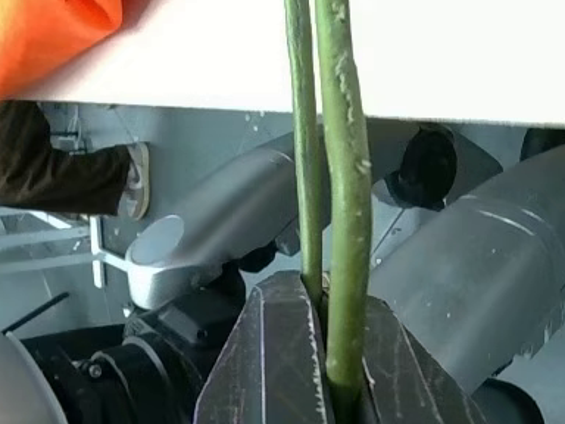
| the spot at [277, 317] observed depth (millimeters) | 73 |
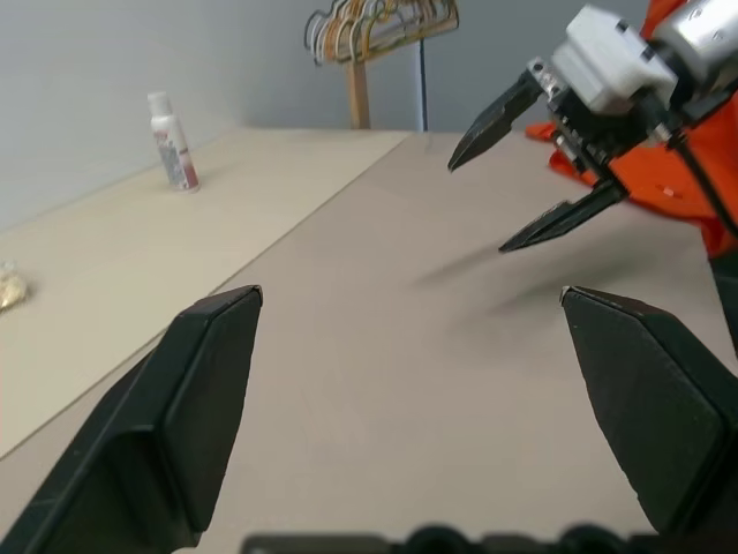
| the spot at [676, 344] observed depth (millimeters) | 70 |
